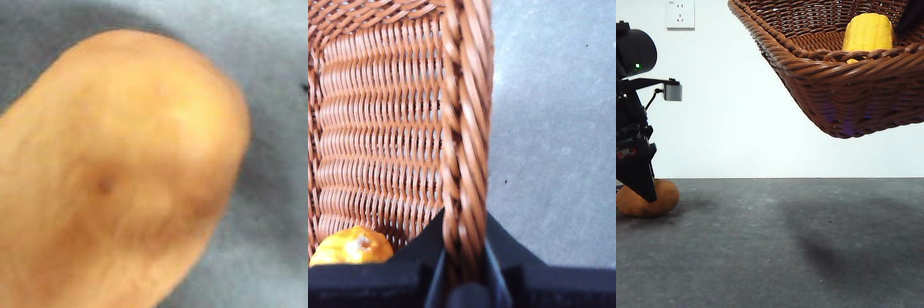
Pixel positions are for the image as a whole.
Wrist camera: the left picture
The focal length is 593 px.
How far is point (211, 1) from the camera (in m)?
0.172
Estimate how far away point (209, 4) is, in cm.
17.2
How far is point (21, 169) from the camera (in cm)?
12.9
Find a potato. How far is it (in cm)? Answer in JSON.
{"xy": [89, 199], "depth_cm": 12.4}
